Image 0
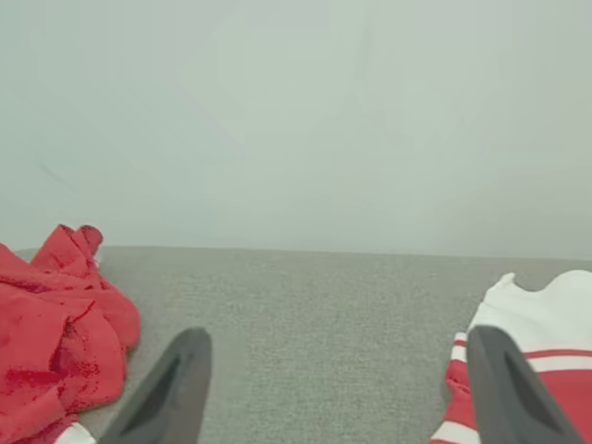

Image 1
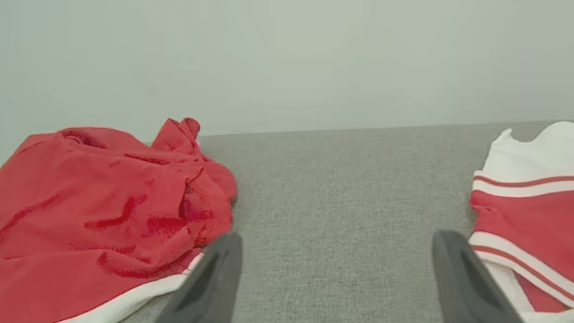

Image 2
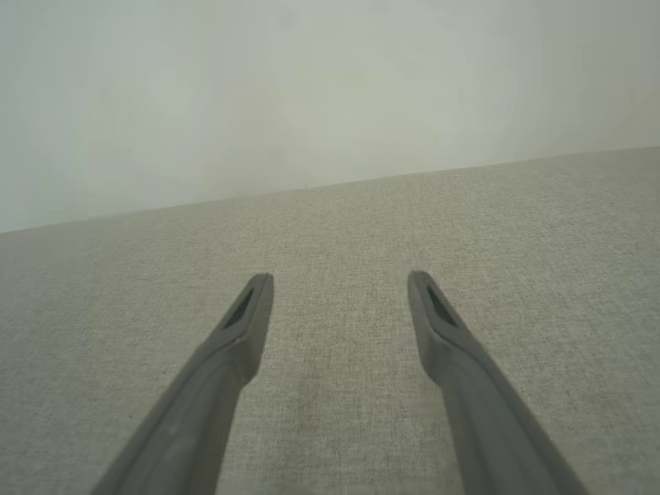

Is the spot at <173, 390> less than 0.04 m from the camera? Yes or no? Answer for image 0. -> no
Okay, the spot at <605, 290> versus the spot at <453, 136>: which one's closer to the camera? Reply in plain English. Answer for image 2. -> Of the spot at <605, 290> and the spot at <453, 136>, the shallower in depth is the spot at <605, 290>.
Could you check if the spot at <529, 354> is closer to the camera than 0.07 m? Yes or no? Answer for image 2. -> no
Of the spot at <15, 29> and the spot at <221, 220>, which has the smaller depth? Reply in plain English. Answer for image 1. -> Comparing how far the spot at <15, 29> and the spot at <221, 220> are from the camera, the nearer is the spot at <221, 220>.
